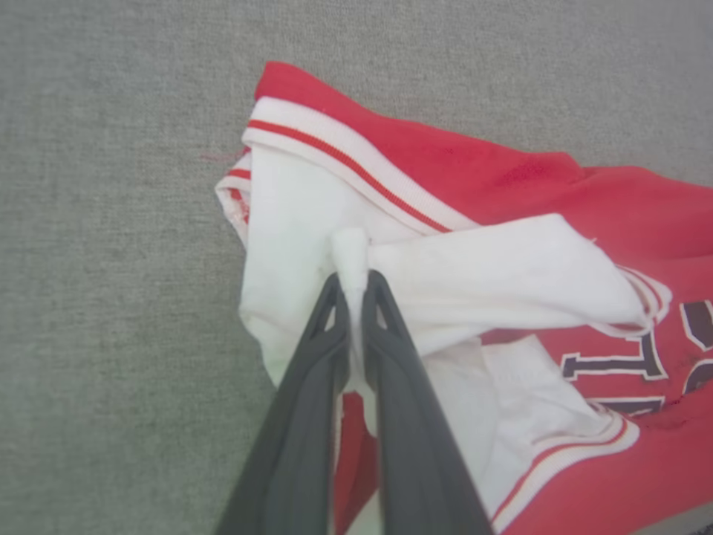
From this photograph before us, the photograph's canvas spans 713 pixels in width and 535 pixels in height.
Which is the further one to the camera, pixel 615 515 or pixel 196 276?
pixel 615 515

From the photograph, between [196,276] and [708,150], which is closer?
[196,276]

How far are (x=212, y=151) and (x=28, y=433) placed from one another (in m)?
0.11

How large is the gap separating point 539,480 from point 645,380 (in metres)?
0.08

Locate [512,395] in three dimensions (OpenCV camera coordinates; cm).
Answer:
(6.4, 5.2, 14.8)

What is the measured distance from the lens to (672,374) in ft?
0.58

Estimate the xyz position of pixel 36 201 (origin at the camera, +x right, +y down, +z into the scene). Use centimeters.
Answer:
(-11.3, -2.3, 12.8)

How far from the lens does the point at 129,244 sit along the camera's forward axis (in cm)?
13.2

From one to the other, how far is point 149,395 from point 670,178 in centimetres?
27.2

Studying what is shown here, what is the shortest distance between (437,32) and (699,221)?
17.1 centimetres

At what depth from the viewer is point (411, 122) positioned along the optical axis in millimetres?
154

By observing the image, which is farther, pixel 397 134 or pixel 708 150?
pixel 708 150

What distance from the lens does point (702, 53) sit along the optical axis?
222 millimetres

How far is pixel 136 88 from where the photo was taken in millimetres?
141

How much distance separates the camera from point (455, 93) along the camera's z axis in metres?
0.17

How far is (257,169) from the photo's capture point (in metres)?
0.14

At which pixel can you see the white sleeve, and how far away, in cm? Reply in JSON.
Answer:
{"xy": [491, 274], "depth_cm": 13.5}

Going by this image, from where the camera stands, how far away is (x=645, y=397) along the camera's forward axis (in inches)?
6.78
